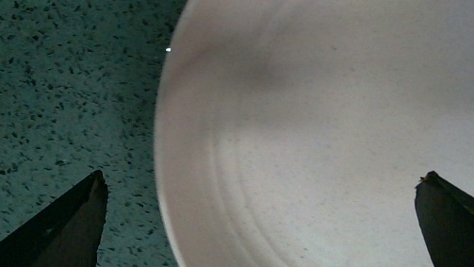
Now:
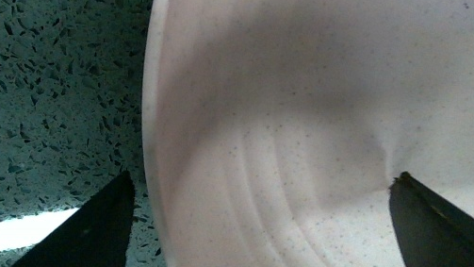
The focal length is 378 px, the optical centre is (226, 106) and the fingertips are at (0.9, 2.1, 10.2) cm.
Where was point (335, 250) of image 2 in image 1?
[276, 234]
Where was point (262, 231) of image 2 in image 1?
[224, 213]
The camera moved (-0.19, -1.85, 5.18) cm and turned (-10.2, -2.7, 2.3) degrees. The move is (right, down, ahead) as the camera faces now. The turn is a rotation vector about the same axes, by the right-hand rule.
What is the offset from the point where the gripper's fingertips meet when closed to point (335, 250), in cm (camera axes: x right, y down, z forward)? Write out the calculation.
Match in image 1: (276, 234)
Lens distortion: small
Without the rotation = (276, 234) rotated by (10.2, 2.7, -2.3) degrees = (295, 161)
Shift in y = 161 - 250 = -89 px
Pixels from centre = 161 - 106 = 55 px
Depth = (focal length * move down - pixels from centre * move ahead) / shift = (378 * (-1.85) - 55 * 5.18) / (-89) = (-699.3 - 284.9) / (-89) = -984.2 / (-89) = 11.1 cm
Right of the camera = (x - centre x) * depth / focal length = (335 - 226) * 11.1 / 378 = 3.2 cm
Down from the camera = (y - centre y) * depth / focal length = (250 - 106) * 11.1 / 378 = 4.2 cm
From the fingertips = (right, down, depth) - fingertips = (3.2, 4.2, 11.1) - (0.9, 2.1, 10.2) = (2.3, 2.1, 0.9) cm
Between the fingers? no
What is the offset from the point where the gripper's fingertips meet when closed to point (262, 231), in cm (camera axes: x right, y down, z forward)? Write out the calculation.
Match in image 1: (224, 213)
Lens distortion: small
Without the rotation = (224, 213) rotated by (10.2, 2.7, -2.3) degrees = (244, 143)
Shift in y = 143 - 231 = -88 px
Pixels from centre = 143 - 106 = 37 px
Depth = (focal length * move down - pixels from centre * move ahead) / shift = (378 * (-1.85) - 37 * 5.18) / (-88) = (-699.3 - 191.66) / (-88) = -890.96 / (-88) = 10.1 cm
Right of the camera = (x - centre x) * depth / focal length = (262 - 226) * 10.1 / 378 = 1.0 cm
Down from the camera = (y - centre y) * depth / focal length = (231 - 106) * 10.1 / 378 = 3.3 cm
From the fingertips = (right, down, depth) - fingertips = (1.0, 3.3, 10.1) - (0.9, 2.1, 10.2) = (0.1, 1.2, -0.1) cm
Between the fingers? maybe
